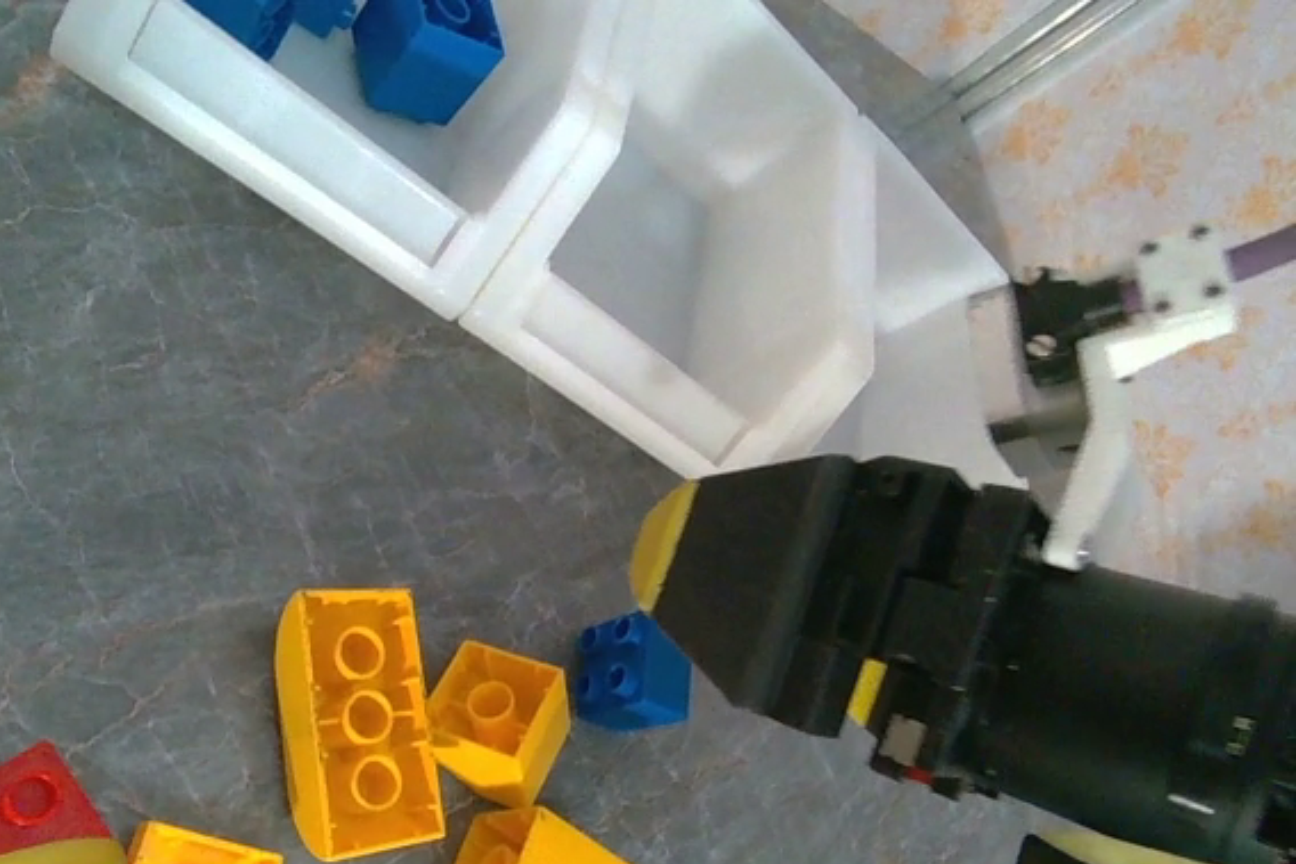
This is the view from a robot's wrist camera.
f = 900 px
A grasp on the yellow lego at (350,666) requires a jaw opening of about 3.5 cm.
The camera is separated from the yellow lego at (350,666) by 22.5 cm.
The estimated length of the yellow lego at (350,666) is 6.3 cm.
